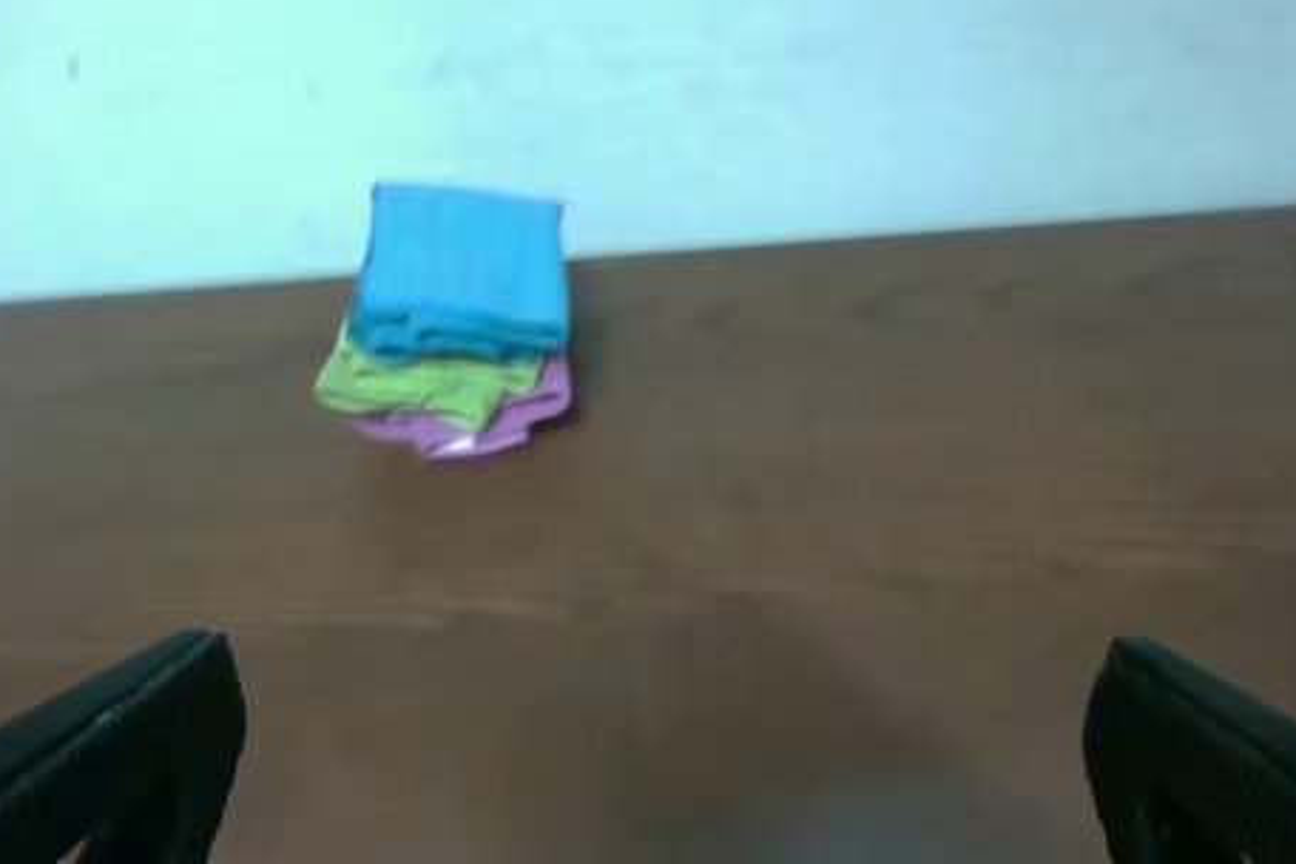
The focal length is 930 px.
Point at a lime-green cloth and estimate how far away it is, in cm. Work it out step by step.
Pixel: (450, 385)
Edges: (320, 373), (503, 394)
Span in the image = sqrt((503 - 320)^2 + (394 - 373)^2) = 184 px
Physical span: about 10.9 cm
Distance from the camera = focal length * physical span / span in the image = 930 * 10.9 / 184 = 55.1 cm
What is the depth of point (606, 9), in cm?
67.7
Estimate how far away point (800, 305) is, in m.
0.673
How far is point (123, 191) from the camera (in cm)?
74.1
